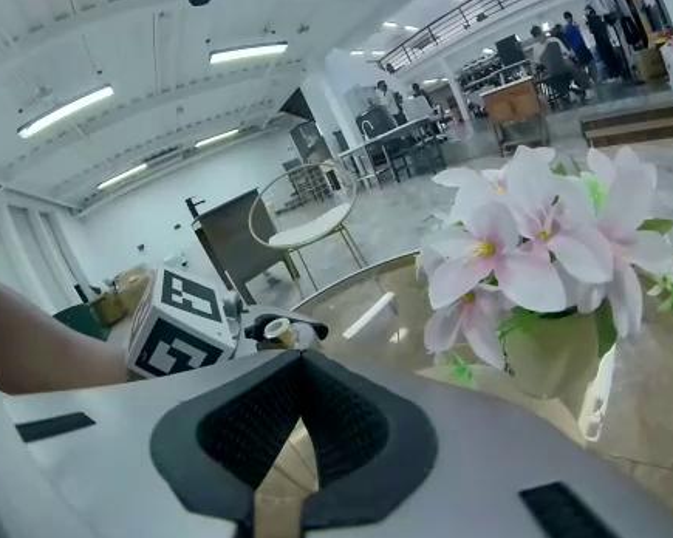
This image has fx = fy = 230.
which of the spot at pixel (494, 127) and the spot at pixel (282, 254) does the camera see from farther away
The spot at pixel (494, 127) is deeper.
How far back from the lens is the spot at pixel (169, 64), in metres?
Close to 1.85 meters.
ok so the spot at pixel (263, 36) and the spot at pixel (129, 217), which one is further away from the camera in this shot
It's the spot at pixel (129, 217).
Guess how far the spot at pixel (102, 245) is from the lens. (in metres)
Its depth is about 3.63 meters.
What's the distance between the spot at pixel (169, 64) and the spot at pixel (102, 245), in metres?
~4.16 meters
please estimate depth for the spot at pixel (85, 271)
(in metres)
I'd estimate 3.53 meters.
